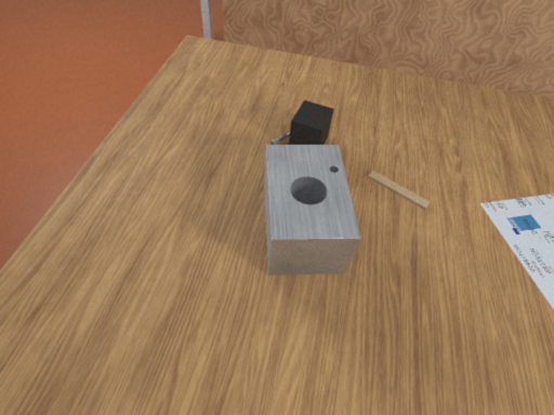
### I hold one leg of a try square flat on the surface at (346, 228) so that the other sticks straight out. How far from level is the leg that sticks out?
90 degrees.

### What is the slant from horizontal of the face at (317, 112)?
0 degrees.

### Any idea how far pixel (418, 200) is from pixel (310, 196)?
6.3 inches.

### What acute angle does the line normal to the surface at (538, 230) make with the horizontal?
90 degrees.

